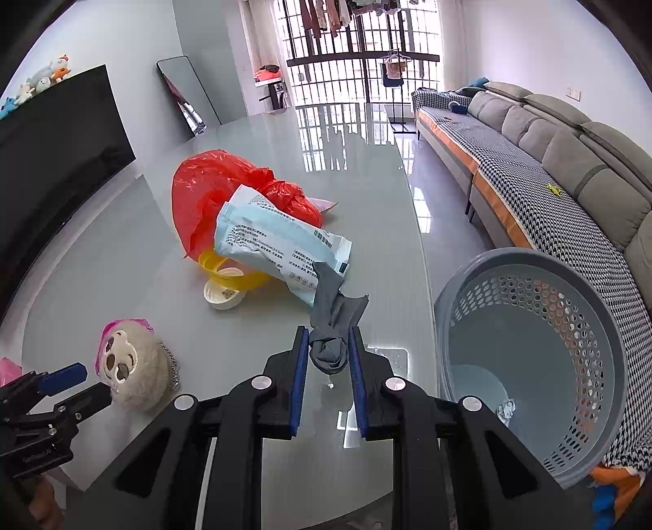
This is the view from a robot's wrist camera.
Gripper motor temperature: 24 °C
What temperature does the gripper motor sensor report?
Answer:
24 °C
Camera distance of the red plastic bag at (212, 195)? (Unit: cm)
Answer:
18.3 centimetres.
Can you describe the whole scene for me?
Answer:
This is a living room with a glossy table in the middle, holding a few items such as a red plastic bag, a printed packet and a fluffy toy-like object. A long sofa with grey cushions runs along the right side, and a large dark screen is on the left. A barred window with clothes hanging near it is at the far end, and a black gripper holds a dark grey piece of fabric in front.
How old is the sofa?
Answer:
The photo can't tell me that.
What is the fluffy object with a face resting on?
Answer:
It is resting on the glossy table.
